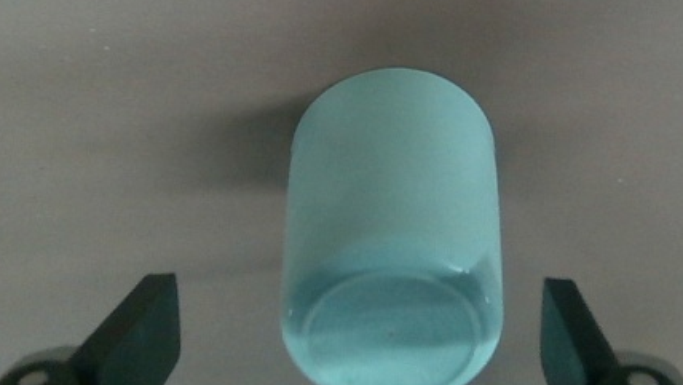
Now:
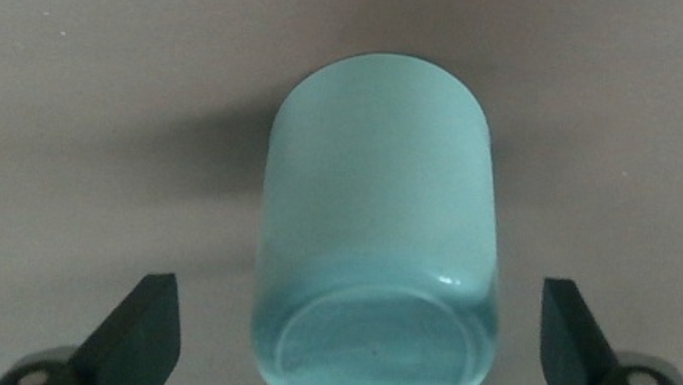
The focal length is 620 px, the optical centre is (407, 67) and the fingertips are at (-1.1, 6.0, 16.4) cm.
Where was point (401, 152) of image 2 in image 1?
[414, 157]
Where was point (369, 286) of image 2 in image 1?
[386, 274]
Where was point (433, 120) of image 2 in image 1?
[442, 128]
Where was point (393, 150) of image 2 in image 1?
[407, 155]
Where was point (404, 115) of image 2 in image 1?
[416, 124]
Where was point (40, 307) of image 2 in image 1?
[70, 297]
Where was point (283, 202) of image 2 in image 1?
[306, 200]
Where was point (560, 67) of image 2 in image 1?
[559, 79]
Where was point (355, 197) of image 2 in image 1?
[372, 196]
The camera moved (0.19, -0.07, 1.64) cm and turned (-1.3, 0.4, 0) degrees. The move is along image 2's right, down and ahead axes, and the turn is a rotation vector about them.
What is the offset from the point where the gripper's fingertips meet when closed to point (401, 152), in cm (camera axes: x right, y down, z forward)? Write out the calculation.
Same point in image 1: (414, 157)
Lens distortion: small
Corrected for the turn = (414, 157) rotated by (1.3, -0.4, 0) degrees = (410, 143)
Disparity in x = 410 - 401 = 9 px, too small to triangulate
Depth by eye ≈ 16.0 cm
Right of the camera = (x - centre x) · depth / focal length = (401 - 407) · 16.0 / 620 = -0.2 cm
Down from the camera = (y - centre y) · depth / focal length = (152 - 67) · 16.0 / 620 = 2.2 cm
From the fingertips = (right, down, depth) - fingertips = (-0.2, 2.2, 16.0) - (-1.1, 6.0, 16.4) = (0.9, -3.8, -0.4) cm
Between the fingers? no
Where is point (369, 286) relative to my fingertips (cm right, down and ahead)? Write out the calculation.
Same point in image 1: (386, 274)
Lens distortion: small
Corrected for the turn = (386, 274) rotated by (1.3, -0.4, 0) degrees = (382, 259)
Disparity in y = 259 - 286 = -27 px
Pixels from centre = 259 - 67 = 192 px
Depth = (focal length · move down - pixels from centre · move ahead) / disparity = (620 · (-0.07) - 192 · 1.64) / (-27) = (-43.4 - 314.88) / (-27) = -358.28 / (-27) = 13.3 cm
Right of the camera = (x - centre x) · depth / focal length = (369 - 407) · 13.3 / 620 = -0.8 cm
Down from the camera = (y - centre y) · depth / focal length = (286 - 67) · 13.3 / 620 = 4.7 cm
From the fingertips = (right, down, depth) - fingertips = (-0.8, 4.7, 13.3) - (-1.1, 6.0, 16.4) = (0.3, -1.3, -3.1) cm
Between the fingers? maybe
